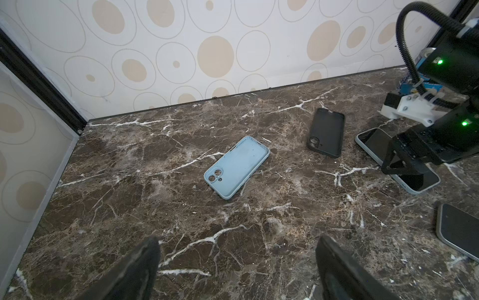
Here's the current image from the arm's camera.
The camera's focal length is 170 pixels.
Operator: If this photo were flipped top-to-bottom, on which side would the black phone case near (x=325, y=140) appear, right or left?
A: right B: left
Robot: A
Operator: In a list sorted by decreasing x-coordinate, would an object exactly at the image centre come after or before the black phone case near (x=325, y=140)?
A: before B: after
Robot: B
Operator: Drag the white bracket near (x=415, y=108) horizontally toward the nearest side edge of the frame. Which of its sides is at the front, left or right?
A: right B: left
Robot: A
